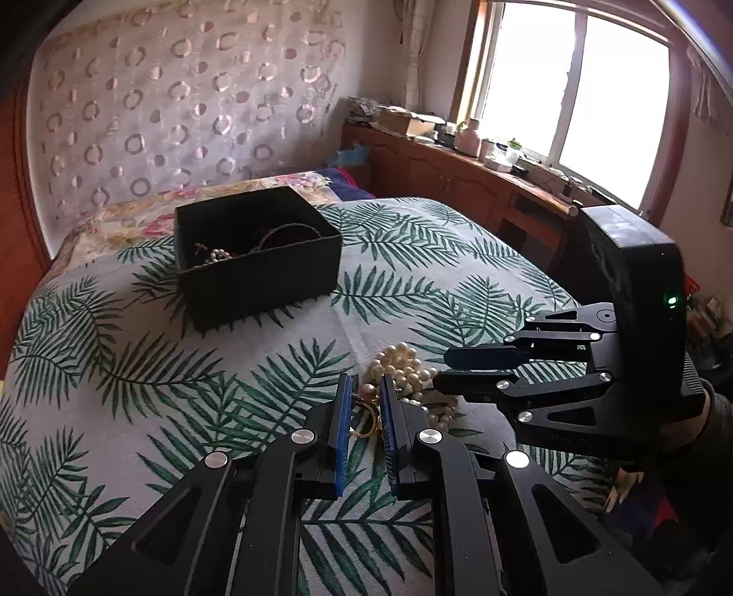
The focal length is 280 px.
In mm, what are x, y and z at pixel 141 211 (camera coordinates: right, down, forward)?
(-984, -442, 882)

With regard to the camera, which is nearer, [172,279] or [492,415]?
[492,415]

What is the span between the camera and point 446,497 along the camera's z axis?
5.5 cm

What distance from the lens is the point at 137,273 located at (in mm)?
226

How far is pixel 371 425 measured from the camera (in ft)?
0.532

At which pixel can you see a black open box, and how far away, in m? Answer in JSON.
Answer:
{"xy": [257, 257], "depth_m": 0.180}

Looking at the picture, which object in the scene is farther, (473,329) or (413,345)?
(473,329)

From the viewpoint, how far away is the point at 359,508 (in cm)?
12.4

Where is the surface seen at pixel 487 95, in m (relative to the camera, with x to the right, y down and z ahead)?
(0.850, -1.518, 1.405)

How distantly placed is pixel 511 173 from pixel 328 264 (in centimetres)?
154.1

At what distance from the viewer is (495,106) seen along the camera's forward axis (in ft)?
4.609

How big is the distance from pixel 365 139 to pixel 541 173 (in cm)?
123.3

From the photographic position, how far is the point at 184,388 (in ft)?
0.507

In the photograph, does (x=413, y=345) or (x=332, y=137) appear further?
(x=332, y=137)

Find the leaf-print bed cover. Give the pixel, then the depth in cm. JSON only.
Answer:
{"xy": [138, 367], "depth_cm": 15.5}

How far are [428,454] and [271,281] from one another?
168mm

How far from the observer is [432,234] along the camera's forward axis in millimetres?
369

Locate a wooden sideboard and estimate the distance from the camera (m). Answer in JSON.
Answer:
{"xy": [458, 184], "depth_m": 1.332}

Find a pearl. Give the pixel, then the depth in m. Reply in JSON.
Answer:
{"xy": [368, 393], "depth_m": 0.173}

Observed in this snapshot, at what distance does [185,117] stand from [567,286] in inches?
86.62

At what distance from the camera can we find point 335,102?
5.693 ft
